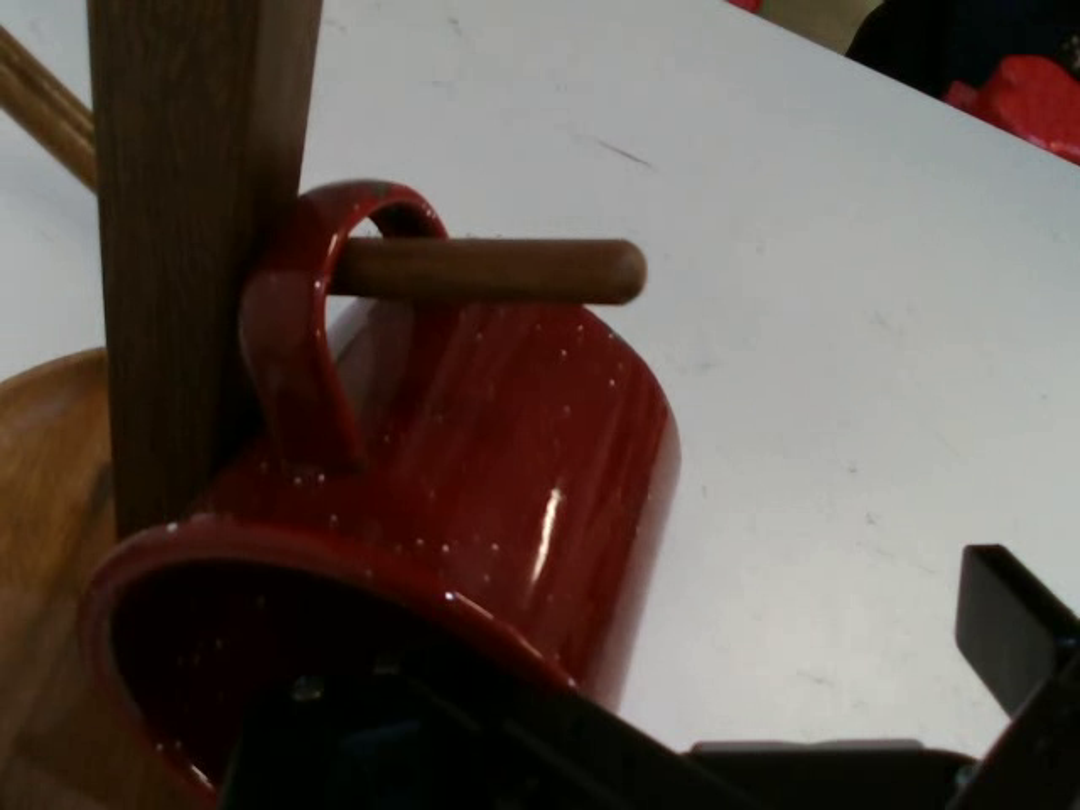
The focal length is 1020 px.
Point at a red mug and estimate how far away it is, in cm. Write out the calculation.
Location: (459, 481)
Edges: (242, 455), (626, 654)
Apparent span = sqrt((626 - 242)^2 + (654 - 455)^2) = 433 px
Actual span: about 7.5 cm
Depth = focal length * actual span / apparent span = 1020 * 7.5 / 433 = 17.7 cm
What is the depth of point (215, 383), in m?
0.176
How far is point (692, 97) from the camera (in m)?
0.495
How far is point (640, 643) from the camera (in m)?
0.302
